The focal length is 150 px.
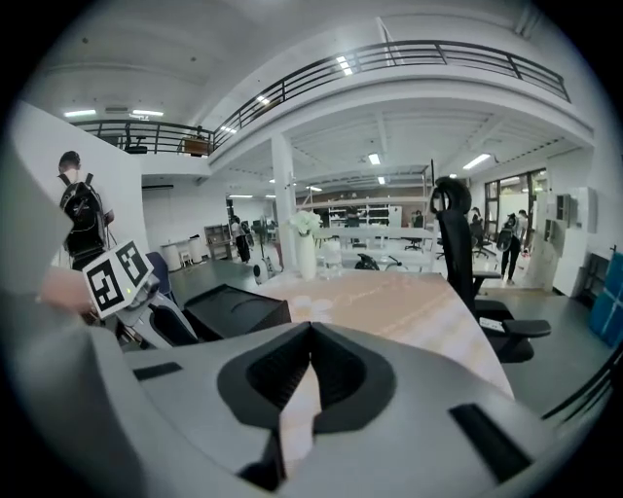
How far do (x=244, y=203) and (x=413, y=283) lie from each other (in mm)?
7180

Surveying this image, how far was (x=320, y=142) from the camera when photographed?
9.126ft

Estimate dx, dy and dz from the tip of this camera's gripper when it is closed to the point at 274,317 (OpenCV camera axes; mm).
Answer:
(-69, 76, 152)

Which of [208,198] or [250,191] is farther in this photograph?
[250,191]

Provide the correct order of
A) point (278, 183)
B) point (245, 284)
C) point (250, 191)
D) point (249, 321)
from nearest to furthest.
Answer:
1. point (249, 321)
2. point (278, 183)
3. point (245, 284)
4. point (250, 191)

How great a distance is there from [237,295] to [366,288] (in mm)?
406

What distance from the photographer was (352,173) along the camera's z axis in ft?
6.38

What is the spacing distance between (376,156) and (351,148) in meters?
0.67

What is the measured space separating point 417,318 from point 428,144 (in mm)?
4122

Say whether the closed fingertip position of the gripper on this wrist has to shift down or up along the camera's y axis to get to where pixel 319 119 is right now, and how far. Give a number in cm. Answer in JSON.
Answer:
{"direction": "up", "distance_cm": 184.2}

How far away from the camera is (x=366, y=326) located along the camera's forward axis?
313mm

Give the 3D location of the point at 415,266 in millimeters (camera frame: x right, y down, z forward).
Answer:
(1252, 202, 1601)

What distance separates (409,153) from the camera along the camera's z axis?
304.1 centimetres

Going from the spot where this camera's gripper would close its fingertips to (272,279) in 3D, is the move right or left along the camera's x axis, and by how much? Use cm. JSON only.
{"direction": "left", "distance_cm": 17.3}

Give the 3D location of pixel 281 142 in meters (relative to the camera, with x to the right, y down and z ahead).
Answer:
(-0.497, -1.659, 1.942)

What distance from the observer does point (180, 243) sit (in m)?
3.50

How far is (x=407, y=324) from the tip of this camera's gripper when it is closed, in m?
0.32

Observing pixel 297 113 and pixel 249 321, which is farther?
pixel 297 113

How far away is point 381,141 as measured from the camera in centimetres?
262.1

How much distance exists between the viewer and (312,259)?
1.864 ft

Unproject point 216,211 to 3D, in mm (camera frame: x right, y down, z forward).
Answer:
(-3495, -1373, 4614)

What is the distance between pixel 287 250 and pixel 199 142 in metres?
3.87

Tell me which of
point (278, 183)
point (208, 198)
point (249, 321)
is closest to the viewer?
point (249, 321)

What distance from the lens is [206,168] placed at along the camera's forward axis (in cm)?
301.2

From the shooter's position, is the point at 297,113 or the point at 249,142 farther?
the point at 249,142

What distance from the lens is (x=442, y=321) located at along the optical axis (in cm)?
26.9

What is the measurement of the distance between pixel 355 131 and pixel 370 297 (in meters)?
3.17
